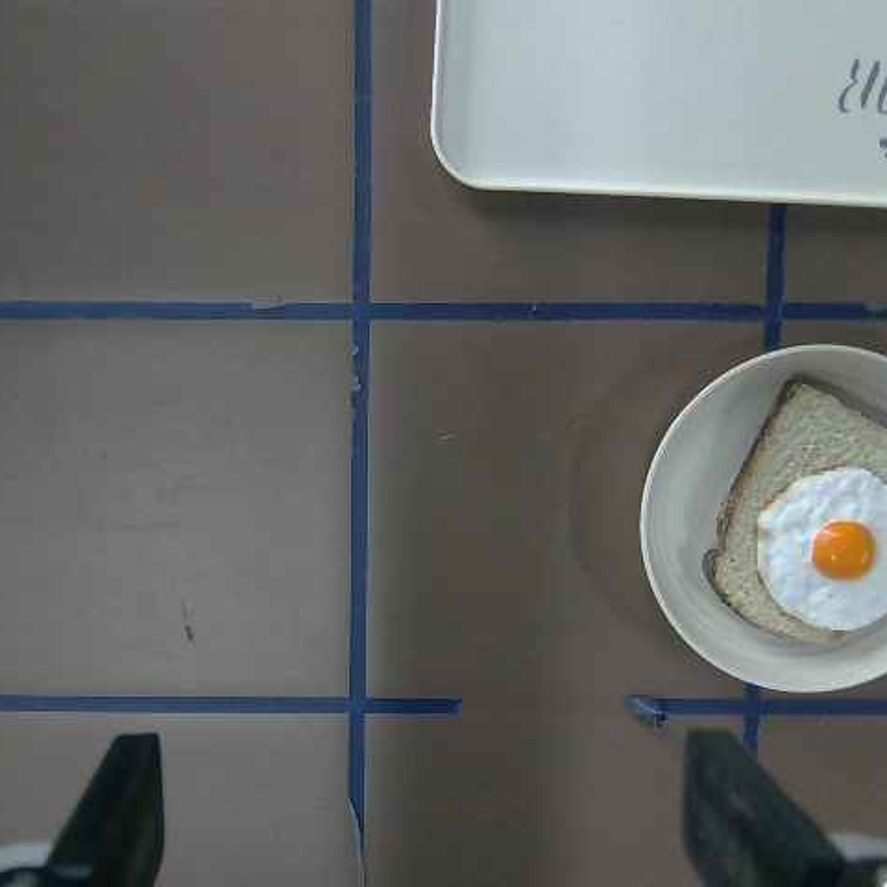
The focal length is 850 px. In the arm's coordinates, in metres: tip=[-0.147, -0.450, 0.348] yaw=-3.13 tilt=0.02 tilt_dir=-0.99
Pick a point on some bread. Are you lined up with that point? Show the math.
Bread: pixel (814, 433)
Spot straight below the gripper: (377, 492)
Offset right in the image ≈ 0.248 m
Offset up in the image ≈ 0.035 m
Image right, in the arm's axes = (cos(yaw), sin(yaw)) = (cos(-3.13), sin(-3.13)) = (-1.000, -0.012)
Image up, in the arm's axes = (-sin(yaw), cos(yaw)) = (0.012, -1.000)
Move = offset right × image right + offset up × image up = 0.248 × (-1.000, -0.012) + 0.035 × (0.012, -1.000) = (-0.248, -0.038) m
Target = tip + move = (-0.147, -0.450) + (-0.248, -0.038) = (-0.395, -0.488) m
Length of the move = √((-0.248)² + (-0.038)²) = 0.251 m
Lined up (within 0.02 m)? 0.251 ≥ 0.02, so no
